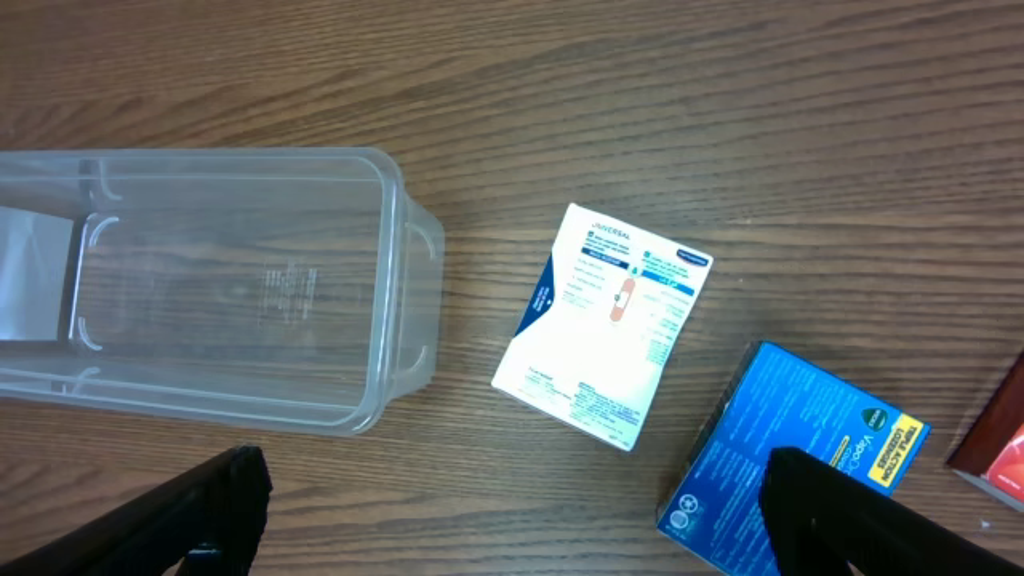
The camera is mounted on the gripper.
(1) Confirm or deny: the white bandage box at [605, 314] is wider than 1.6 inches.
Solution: yes
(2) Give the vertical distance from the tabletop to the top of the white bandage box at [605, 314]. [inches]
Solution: 1.6 inches
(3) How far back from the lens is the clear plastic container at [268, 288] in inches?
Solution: 14.1 inches
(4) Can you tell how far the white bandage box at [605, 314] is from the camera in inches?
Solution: 10.6 inches
